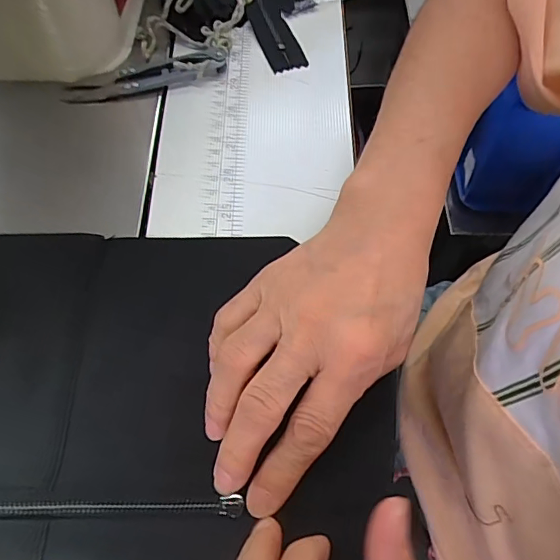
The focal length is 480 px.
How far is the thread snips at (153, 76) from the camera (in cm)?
31.3
